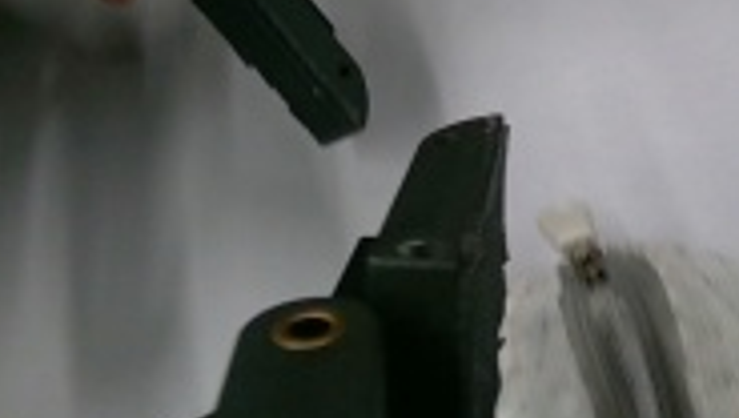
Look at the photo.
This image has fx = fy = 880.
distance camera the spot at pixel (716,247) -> About 17.4 centimeters from the camera.
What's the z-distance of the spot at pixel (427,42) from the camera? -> Roughly 22.0 centimeters from the viewpoint.
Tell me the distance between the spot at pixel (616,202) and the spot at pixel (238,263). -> Best guess: 8.4 centimeters.
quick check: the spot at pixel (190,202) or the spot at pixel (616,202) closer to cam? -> That would be the spot at pixel (616,202).
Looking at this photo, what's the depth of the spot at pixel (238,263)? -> About 20.3 centimeters from the camera.
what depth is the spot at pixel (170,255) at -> Depth: 20.9 centimeters.
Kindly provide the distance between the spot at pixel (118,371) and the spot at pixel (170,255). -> About 2.6 centimeters, straight-line.
